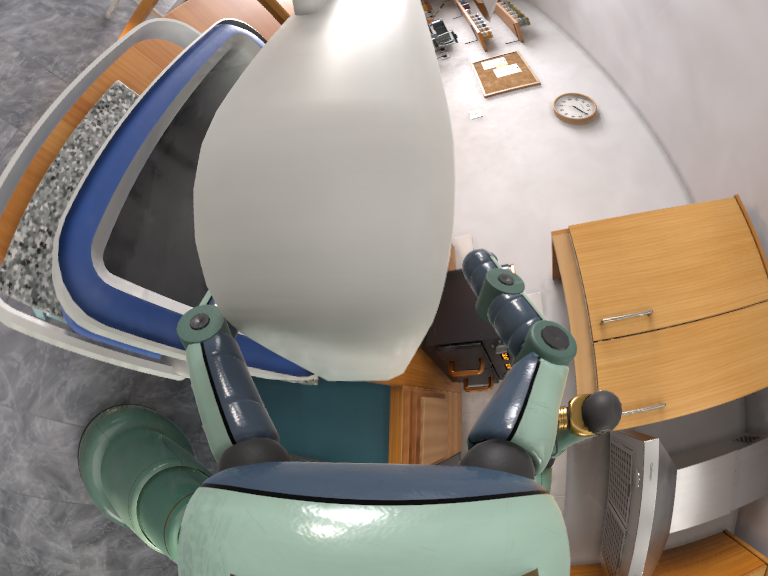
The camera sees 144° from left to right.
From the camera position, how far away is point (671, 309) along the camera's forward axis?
2.042 feet

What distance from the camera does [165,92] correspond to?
0.382ft

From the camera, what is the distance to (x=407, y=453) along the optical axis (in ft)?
2.359

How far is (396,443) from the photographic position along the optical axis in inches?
29.10

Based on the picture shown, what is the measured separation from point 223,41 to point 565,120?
198.6 centimetres

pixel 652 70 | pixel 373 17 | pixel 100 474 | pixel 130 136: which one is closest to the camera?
pixel 373 17

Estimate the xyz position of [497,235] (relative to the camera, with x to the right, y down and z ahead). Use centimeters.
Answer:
(58.1, -26.9, 147.2)

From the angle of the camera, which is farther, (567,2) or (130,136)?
(567,2)

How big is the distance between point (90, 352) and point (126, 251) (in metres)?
0.167

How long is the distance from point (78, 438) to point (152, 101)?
122.3 cm

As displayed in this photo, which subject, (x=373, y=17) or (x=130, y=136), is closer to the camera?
(x=373, y=17)

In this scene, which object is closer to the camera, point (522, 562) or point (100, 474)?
point (522, 562)

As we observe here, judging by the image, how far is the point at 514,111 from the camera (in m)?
1.685

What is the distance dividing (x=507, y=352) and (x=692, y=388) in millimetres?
622

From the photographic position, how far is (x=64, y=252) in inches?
2.98

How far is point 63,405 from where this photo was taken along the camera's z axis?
565mm

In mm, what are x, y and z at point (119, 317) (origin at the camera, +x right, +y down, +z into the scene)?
(-113, 13, 96)

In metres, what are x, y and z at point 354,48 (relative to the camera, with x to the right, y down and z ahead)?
(-0.007, -0.058, 0.058)

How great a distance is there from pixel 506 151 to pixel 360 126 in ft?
6.262

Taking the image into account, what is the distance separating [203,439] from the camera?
3.463 feet

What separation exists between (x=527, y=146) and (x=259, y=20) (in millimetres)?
1596

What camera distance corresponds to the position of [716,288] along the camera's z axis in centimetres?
54.1

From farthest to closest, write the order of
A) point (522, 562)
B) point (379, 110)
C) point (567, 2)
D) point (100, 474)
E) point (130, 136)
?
point (567, 2)
point (100, 474)
point (130, 136)
point (379, 110)
point (522, 562)
